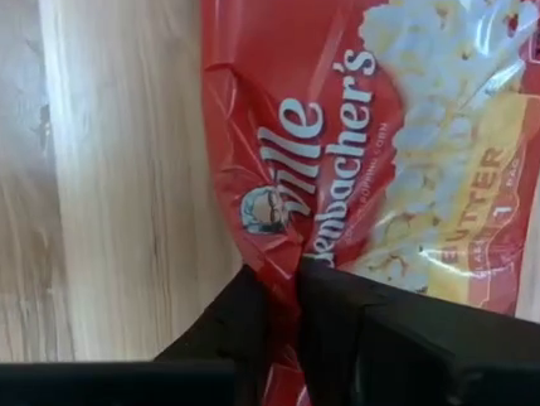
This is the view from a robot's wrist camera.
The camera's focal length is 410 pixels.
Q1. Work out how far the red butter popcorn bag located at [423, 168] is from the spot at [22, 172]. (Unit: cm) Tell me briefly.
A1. Just about 10.7 cm.

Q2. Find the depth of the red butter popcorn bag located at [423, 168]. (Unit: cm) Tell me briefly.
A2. Roughly 10.8 cm from the viewpoint.

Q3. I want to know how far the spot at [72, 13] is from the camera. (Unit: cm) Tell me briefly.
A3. The depth is 10.1 cm.

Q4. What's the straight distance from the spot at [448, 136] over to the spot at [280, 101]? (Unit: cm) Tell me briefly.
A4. I'd say 4.6 cm.

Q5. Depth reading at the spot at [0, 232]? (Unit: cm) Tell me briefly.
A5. Looks like 10.7 cm.

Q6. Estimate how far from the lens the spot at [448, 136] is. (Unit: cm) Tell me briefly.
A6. The depth is 10.7 cm.

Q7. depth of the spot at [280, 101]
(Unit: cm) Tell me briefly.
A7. Estimated at 9.3 cm.

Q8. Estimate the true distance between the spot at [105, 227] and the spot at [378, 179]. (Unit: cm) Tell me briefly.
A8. Just about 7.6 cm.

